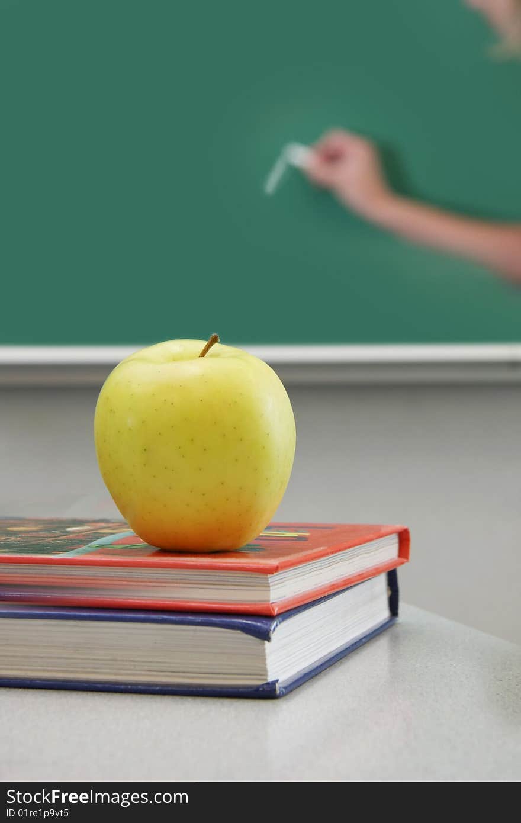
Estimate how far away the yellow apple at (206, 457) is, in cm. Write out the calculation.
Edge pixels: (193, 340), (193, 553)
Actual span ≈ 7.8 cm
Span in the image = 553 - 340 = 213 px
Focal length ≈ 2050 px
Depth = focal length · actual span / span in the image = 2050 · 7.8 / 213 = 75.1 cm
